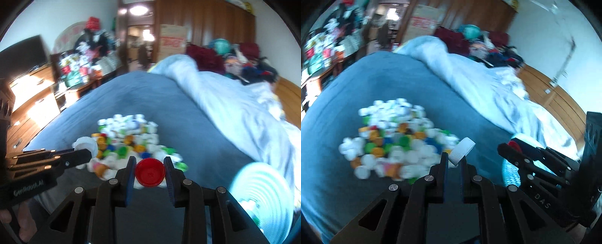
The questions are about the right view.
Prompt: Now find how far the point at 402,67 is from the blue bedspread at pixel 376,75.
Response: 10.1 in.

Prompt: Now find how far the point at 511,121 is from the point at 505,46.
Response: 63.7 in.

Prompt: Now find how far the point at 506,111 is from the point at 458,80.
Response: 13.7 in.

Prompt: Now find how far the point at 485,48 is from the point at 512,42.
Response: 27.8 in.

Prompt: Farther one, the blue bedspread at pixel 376,75 or the point at 505,46?
Response: The point at 505,46.

Prompt: Looking at this photo, would you say the point at 511,121 is nearer to the camera than the point at 402,67? Answer yes or no.
Response: Yes.

